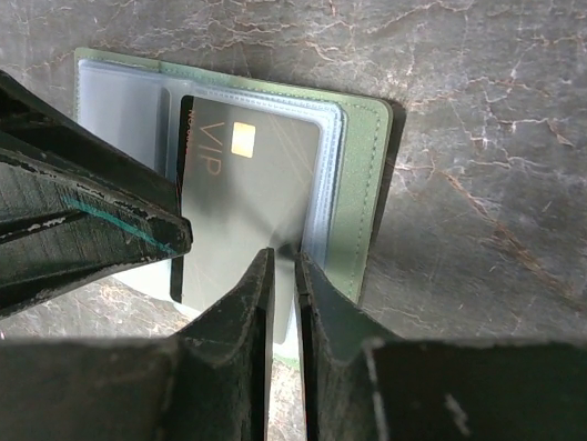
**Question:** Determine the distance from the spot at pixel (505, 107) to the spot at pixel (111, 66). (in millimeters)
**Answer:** 159 mm

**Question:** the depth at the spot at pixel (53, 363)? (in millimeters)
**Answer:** 33 mm

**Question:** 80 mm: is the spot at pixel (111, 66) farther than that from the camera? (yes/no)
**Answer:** Yes

